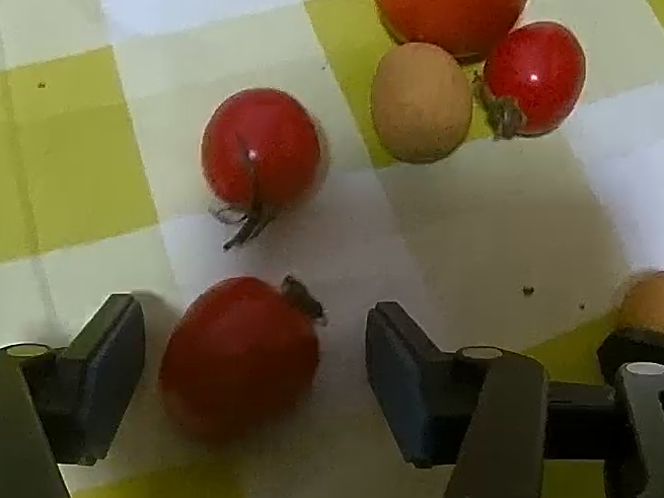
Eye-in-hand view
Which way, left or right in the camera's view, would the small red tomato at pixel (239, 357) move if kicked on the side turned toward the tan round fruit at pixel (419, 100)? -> left
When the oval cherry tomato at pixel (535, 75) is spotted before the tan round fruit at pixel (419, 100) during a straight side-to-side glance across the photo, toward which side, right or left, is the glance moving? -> left
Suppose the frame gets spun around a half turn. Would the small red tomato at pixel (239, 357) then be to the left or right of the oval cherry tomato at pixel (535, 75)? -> right
